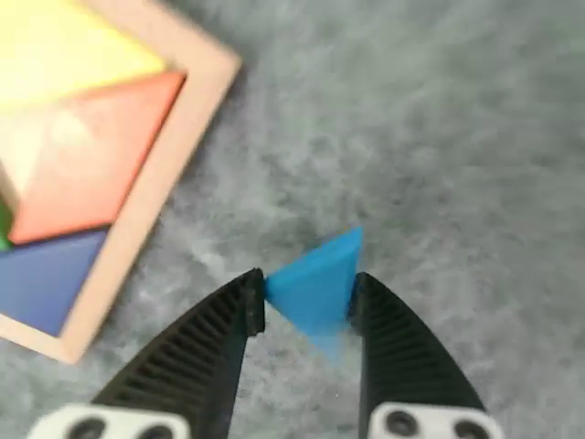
I need the actual distance from the grey counter at (457, 136) to the surface at (227, 15), not the on-screen one.
a: 7 cm
b: 15 cm
c: 31 cm
d: 64 cm
Answer: a: 7 cm
From the camera, how far is the surface at (449, 26)?
a: 11 cm
b: 17 cm
c: 27 cm
d: 43 cm
Answer: a: 11 cm
Estimate the camera's range to the square wooden tray at (154, 183).
a: 12 cm
b: 7 cm
c: 23 cm
d: 4 cm
Answer: a: 12 cm
Depth of the grey counter at (457, 136) from the viewer?
a: 6 cm
b: 50 cm
c: 25 cm
d: 12 cm
Answer: d: 12 cm
Between the surface at (149, 68) and the surface at (26, 367), which is nearer the lens?
a: the surface at (26, 367)
b: the surface at (149, 68)
Answer: b: the surface at (149, 68)
Looking at this photo, what's the depth of the surface at (227, 15)?
a: 26 cm
b: 11 cm
c: 17 cm
Answer: b: 11 cm
5 cm — is the surface at (206, 152) closer than that to the camera?
a: Yes
b: No
Answer: b: No
